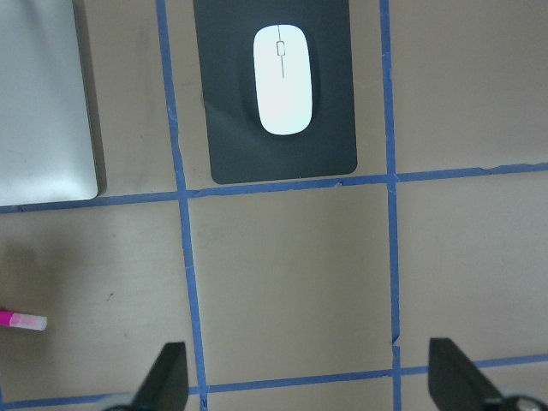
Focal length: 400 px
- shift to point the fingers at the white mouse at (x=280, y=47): 1 cm left / 19 cm up
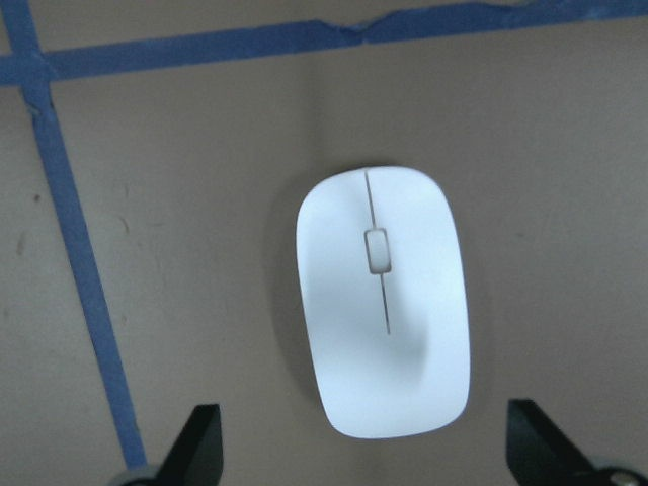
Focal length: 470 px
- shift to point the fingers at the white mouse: 1 cm right / 5 cm up
